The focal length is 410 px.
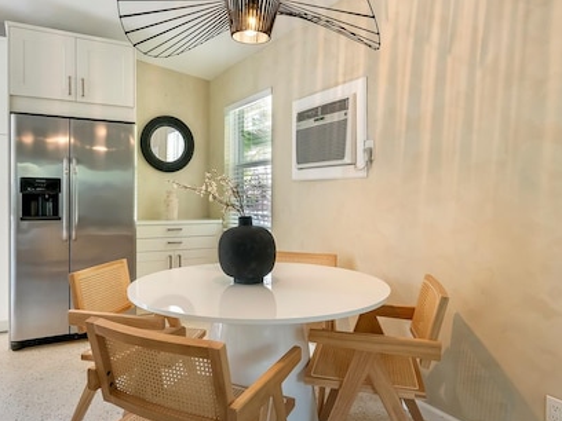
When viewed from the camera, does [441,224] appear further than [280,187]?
No

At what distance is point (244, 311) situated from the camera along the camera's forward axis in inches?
52.4

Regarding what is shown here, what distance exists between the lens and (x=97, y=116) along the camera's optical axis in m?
3.10

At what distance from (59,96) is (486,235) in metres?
2.94

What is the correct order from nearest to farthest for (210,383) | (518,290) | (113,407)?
(210,383) → (518,290) → (113,407)

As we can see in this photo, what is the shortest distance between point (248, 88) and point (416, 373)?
272cm

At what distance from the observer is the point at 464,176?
1.94 meters

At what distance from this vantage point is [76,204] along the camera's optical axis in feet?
9.69

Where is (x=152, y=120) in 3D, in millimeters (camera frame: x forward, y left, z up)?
(3928, 1281, 893)

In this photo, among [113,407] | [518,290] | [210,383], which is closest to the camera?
[210,383]

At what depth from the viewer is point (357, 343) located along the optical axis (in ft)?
4.73

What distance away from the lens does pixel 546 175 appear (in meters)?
1.66

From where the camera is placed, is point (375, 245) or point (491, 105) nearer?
point (491, 105)

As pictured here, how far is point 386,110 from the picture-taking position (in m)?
2.30

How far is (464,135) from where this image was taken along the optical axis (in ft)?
6.34

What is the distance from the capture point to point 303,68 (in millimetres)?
2914

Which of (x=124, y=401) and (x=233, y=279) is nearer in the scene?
(x=124, y=401)

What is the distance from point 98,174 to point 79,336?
128 centimetres

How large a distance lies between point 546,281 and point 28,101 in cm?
326

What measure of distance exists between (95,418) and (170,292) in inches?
37.6

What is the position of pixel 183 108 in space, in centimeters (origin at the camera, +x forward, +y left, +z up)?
(415, 102, 107)

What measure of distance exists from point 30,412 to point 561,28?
9.51 ft

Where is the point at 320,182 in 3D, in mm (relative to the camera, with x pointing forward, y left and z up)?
(2812, -256, 194)
